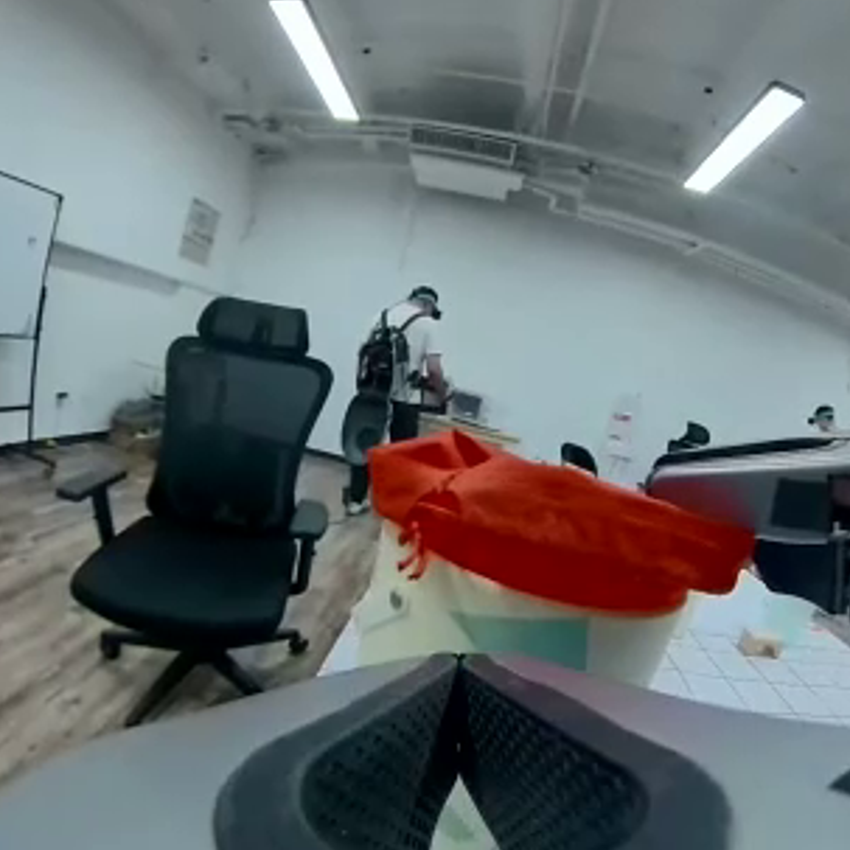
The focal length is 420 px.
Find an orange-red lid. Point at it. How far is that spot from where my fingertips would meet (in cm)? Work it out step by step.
Where the fingertips would meet: at (486, 641), depth ≈ 11.0 cm
Orange-red lid: at (548, 531), depth ≈ 14.7 cm
Ahead = object depth - fingertip depth = 14.7 - 11.0 = 3.7 cm
Right of the fingertips ≈ 2.4 cm
Down from the fingertips ≈ -2.3 cm
Straight-line distance = sqrt(ahead^2 + right^2 + down^2) = sqrt(3.7^2 + 2.4^2 + (-2.3)^2) = 5.0 cm
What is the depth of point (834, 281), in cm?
348.3
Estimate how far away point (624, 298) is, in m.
3.860
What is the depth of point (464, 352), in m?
4.016
